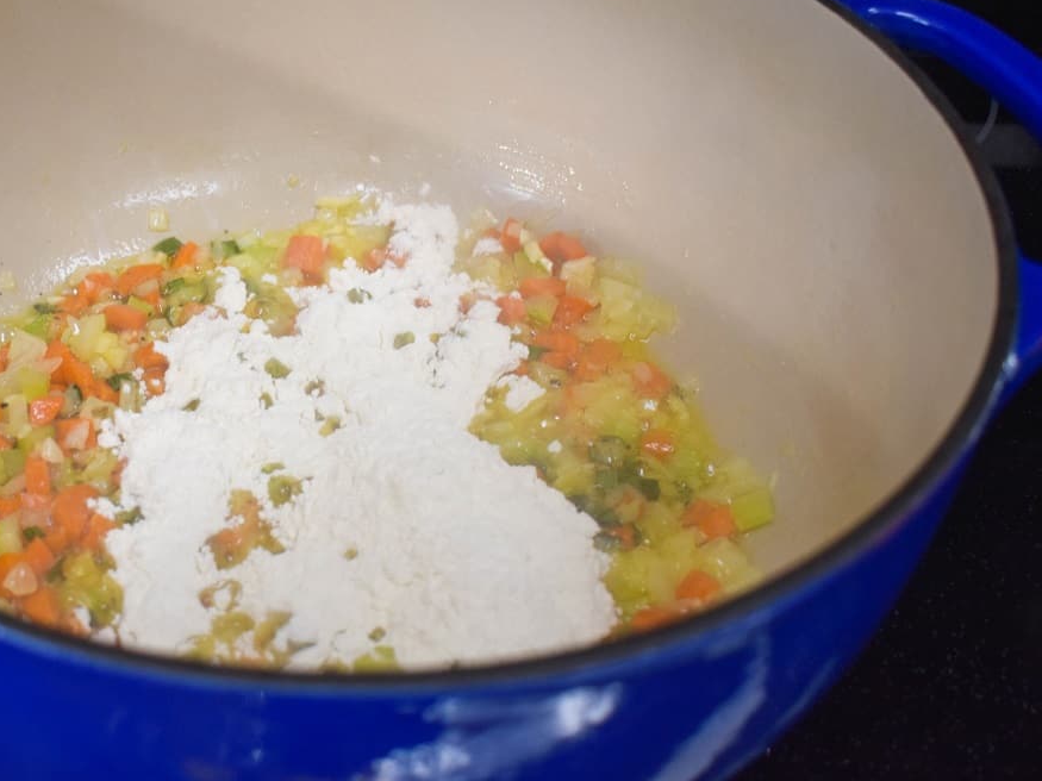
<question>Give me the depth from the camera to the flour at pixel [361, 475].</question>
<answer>The flour at pixel [361, 475] lies at roughly 48.6 centimeters from the camera.</answer>
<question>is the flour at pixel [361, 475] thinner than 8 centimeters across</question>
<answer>No</answer>
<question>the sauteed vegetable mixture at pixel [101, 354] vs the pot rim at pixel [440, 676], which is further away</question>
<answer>Measured from the camera, the farther of the sauteed vegetable mixture at pixel [101, 354] and the pot rim at pixel [440, 676] is the sauteed vegetable mixture.</answer>
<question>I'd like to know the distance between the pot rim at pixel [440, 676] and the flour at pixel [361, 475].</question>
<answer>distance from the pot rim at pixel [440, 676] to the flour at pixel [361, 475] is roughly 15.0 centimeters</answer>
